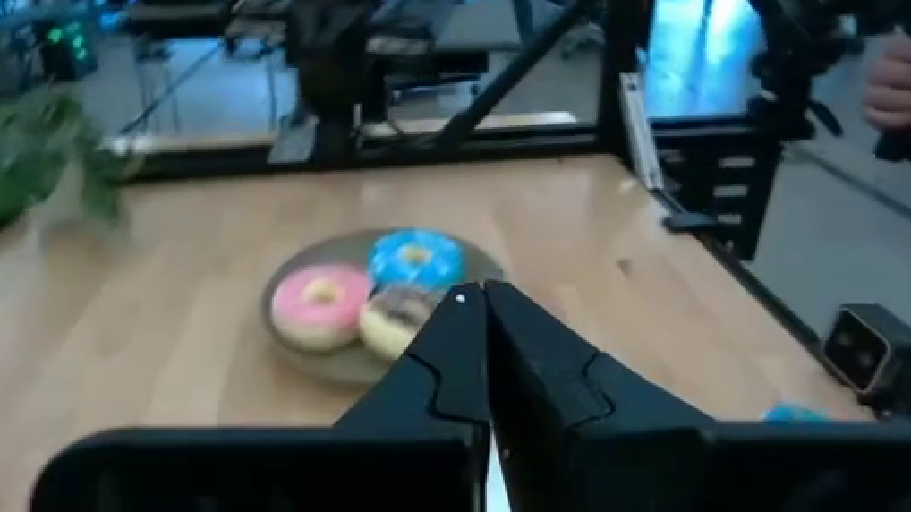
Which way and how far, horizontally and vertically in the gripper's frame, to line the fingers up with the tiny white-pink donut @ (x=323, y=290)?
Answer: The gripper should go 8.9 cm to the left and 17.0 cm down.
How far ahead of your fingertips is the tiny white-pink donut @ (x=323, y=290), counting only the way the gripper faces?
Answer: I'd say 30.6 cm.
